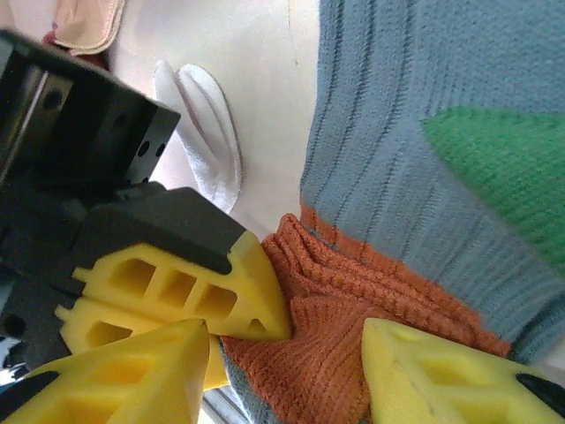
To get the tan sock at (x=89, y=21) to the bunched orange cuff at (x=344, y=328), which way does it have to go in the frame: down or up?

down

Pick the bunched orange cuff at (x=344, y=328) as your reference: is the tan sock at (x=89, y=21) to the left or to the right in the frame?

left

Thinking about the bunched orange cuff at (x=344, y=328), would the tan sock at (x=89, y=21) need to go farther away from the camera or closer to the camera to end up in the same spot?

closer

